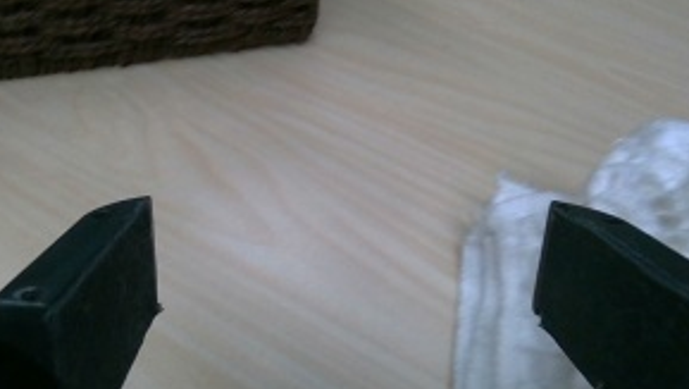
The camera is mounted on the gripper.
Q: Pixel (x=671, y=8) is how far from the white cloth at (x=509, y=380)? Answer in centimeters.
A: approx. 27.5 cm
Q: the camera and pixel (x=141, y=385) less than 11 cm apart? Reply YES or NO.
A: NO
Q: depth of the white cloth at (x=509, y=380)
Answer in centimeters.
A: approx. 17.6 cm
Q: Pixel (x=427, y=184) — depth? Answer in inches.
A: approx. 8.7 in
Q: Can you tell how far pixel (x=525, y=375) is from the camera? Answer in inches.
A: approx. 7.0 in
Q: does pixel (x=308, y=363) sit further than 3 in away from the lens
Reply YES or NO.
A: YES
